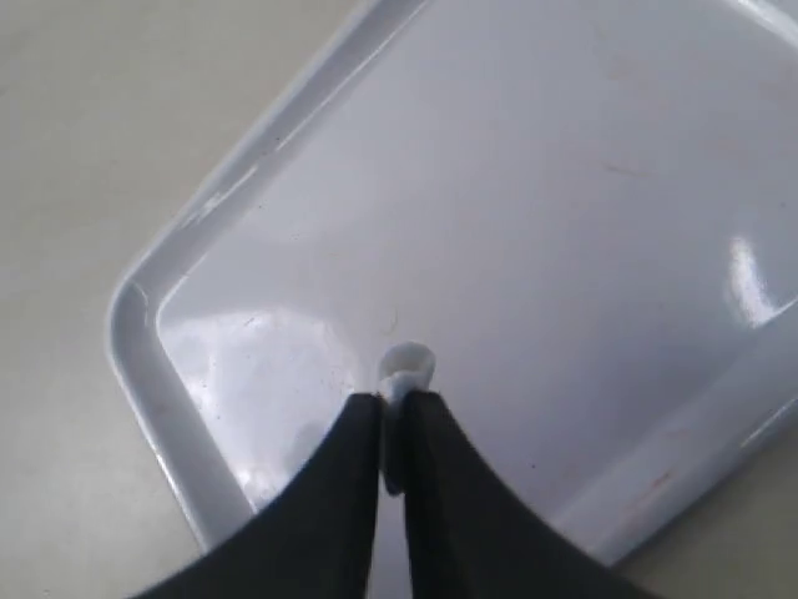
[request] Relative to the gripper, how far over to the left or right is the tray at (561, 187)? Measure in centimeters. Number only. Use signs: + is right.
[reply] +5
[request] What's the camera's distance to the tray at (561, 187)? Measure in centimeters. Number only.
[reply] 20
[request] Up or down, in the image from the gripper's camera, to point the fingers at the tray at (561, 187)?
[reply] up
